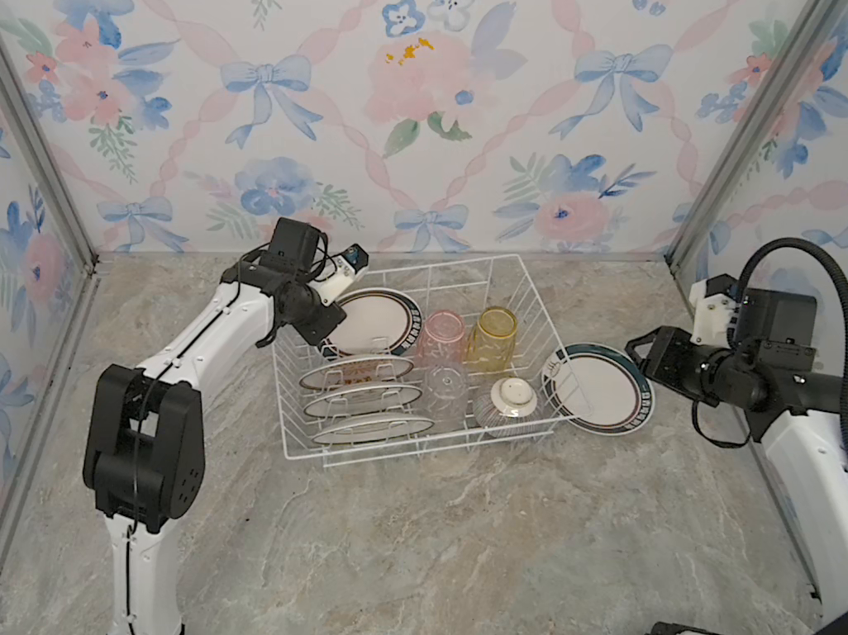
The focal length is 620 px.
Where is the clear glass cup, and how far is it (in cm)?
(311, 495), 92.1 cm
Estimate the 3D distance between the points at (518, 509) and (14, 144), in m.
0.989
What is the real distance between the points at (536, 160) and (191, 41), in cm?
61.5
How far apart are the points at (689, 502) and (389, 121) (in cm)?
75.7
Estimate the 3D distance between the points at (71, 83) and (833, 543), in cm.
109.8
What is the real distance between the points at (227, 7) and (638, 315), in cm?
87.7
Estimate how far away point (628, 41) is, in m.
0.937
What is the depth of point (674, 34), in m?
0.926
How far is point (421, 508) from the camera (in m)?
0.912
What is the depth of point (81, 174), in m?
1.121
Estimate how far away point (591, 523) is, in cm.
89.7
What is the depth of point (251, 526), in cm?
89.0
